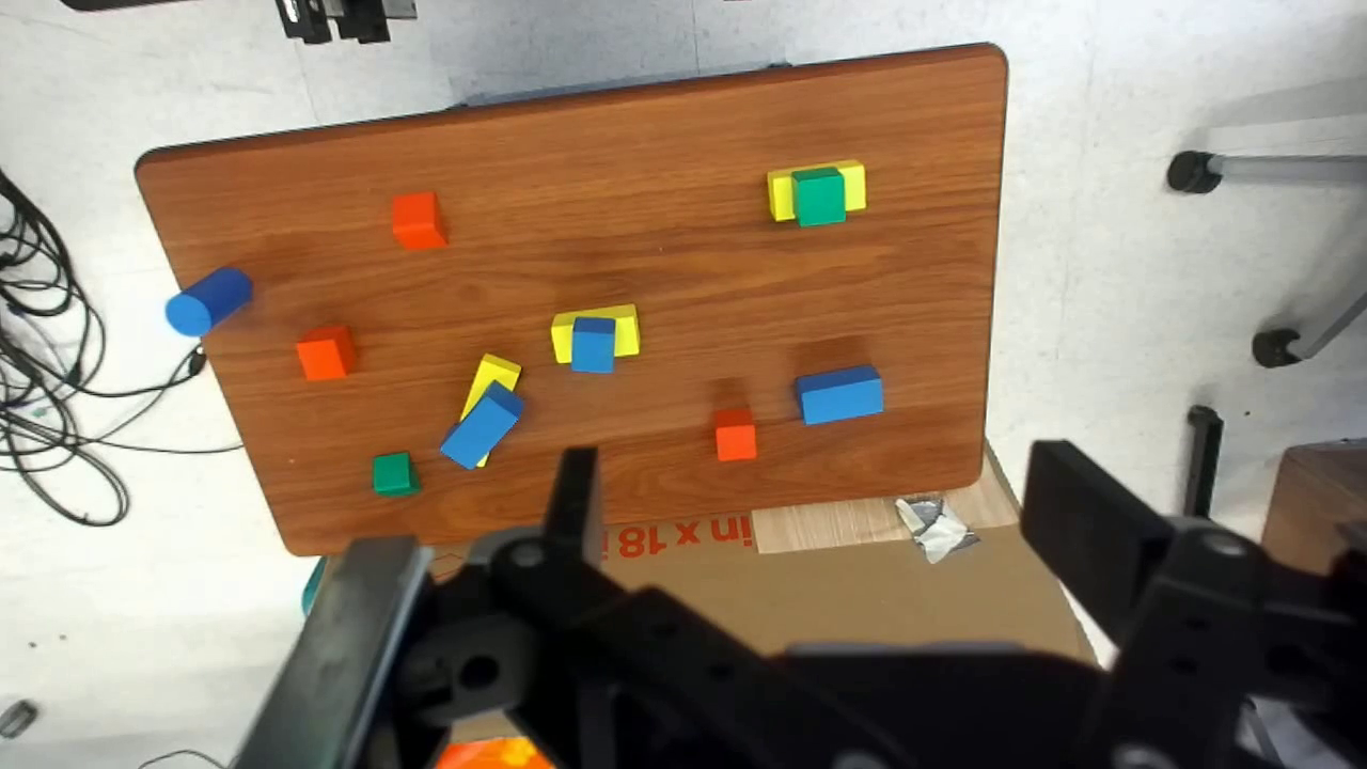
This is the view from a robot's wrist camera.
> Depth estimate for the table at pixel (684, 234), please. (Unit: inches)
~21.9 inches.
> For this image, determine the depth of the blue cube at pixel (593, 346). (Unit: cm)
~52.0 centimetres.
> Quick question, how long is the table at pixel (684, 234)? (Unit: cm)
~58.6 centimetres.
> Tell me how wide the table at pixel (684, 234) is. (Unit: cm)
~33.9 centimetres.
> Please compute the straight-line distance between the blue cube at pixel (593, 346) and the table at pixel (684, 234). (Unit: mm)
~107 millimetres.
